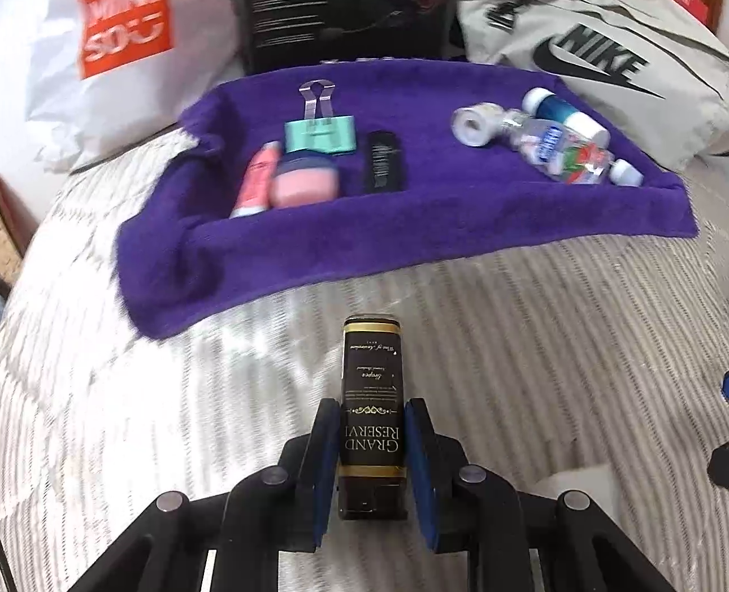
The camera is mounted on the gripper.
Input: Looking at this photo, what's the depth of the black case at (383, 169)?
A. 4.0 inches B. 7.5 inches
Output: B
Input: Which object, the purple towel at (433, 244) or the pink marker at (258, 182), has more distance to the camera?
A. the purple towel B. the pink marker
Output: B
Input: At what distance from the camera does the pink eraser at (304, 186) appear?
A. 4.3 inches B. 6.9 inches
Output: B
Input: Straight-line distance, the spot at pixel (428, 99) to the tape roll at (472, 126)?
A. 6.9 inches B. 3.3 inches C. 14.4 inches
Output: B
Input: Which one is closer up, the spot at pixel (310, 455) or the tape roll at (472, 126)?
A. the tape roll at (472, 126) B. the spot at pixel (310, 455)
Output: B
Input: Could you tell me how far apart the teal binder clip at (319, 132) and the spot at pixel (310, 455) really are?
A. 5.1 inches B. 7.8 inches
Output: B
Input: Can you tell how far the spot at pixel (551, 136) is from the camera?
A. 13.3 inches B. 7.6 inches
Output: B
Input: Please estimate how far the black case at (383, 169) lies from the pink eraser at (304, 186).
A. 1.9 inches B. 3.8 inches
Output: A
